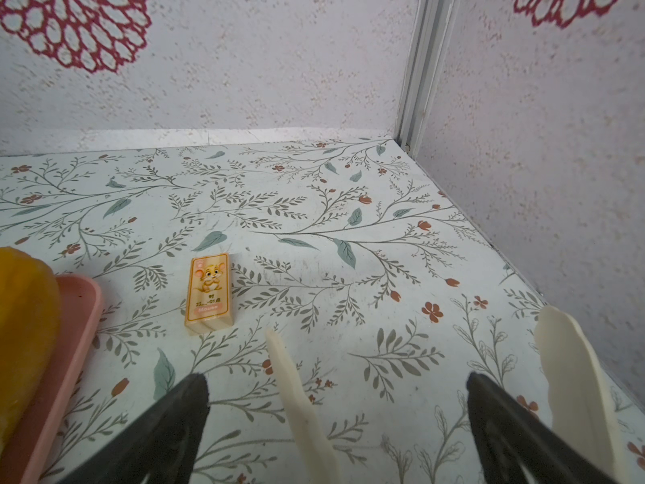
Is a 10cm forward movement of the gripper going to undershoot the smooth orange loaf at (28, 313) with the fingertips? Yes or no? no
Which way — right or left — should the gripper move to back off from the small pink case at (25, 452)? right
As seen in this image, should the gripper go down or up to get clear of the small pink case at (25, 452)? up
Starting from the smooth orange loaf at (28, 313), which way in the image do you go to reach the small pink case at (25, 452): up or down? down
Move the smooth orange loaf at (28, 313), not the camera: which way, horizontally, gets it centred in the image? right
